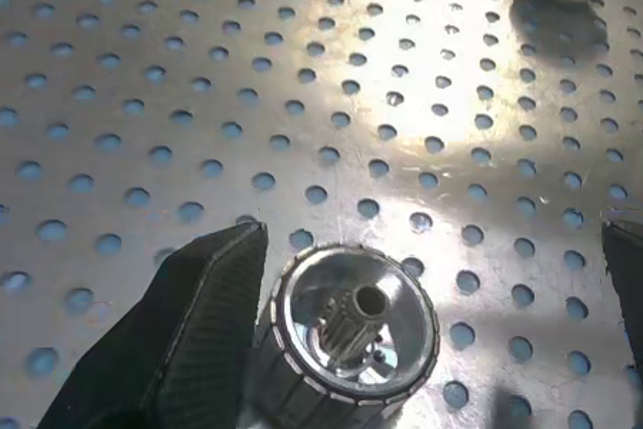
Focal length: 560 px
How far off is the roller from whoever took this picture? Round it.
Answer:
About 11 cm
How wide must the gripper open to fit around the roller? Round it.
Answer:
About 4 cm
